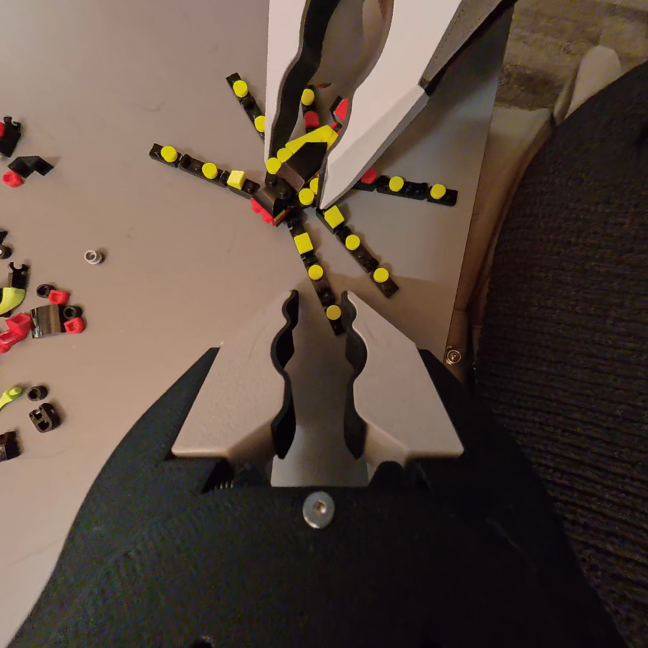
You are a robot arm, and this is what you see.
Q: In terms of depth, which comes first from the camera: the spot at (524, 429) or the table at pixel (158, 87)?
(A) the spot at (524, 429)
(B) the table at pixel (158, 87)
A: A
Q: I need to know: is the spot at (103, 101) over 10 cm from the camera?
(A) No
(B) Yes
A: B
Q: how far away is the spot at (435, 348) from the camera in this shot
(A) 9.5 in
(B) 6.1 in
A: B
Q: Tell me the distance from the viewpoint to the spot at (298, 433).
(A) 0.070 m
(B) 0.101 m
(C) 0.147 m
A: C
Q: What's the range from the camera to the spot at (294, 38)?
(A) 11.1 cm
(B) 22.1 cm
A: A
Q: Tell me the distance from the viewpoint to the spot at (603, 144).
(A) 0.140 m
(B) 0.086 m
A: A
